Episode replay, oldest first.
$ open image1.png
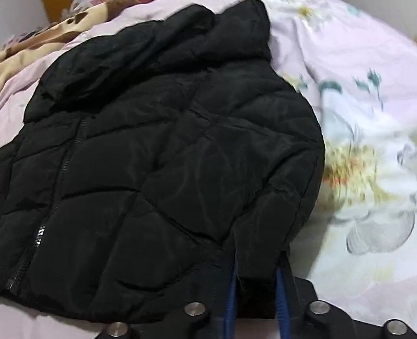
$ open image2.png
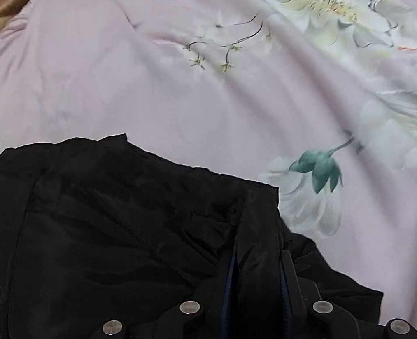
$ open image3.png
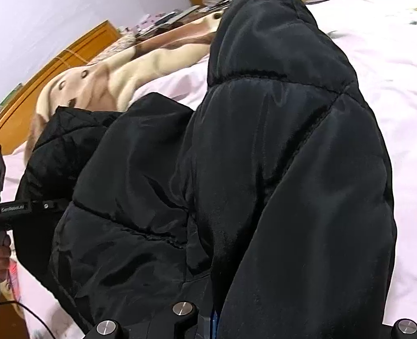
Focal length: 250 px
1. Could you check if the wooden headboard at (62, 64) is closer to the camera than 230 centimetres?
yep
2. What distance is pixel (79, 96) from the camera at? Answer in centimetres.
75.5 centimetres
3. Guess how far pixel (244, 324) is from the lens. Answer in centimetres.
6.1 centimetres
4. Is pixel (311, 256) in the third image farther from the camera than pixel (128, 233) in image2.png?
nope
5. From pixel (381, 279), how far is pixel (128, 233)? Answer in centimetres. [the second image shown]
16.1 centimetres
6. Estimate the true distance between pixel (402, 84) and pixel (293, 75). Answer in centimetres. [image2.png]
9.0 centimetres
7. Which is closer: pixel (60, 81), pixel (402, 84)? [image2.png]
pixel (402, 84)
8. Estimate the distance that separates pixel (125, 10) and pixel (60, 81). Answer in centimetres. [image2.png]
13.9 centimetres
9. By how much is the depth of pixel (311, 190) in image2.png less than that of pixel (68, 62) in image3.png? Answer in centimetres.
115.9 centimetres
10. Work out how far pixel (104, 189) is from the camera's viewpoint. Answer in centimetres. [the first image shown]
20.9 centimetres
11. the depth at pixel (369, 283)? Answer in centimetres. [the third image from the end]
10.7 centimetres
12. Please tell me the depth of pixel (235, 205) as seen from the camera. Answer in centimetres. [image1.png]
15.3 centimetres
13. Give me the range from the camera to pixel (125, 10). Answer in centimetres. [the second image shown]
30.4 centimetres
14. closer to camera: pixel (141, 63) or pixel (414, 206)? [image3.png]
pixel (414, 206)
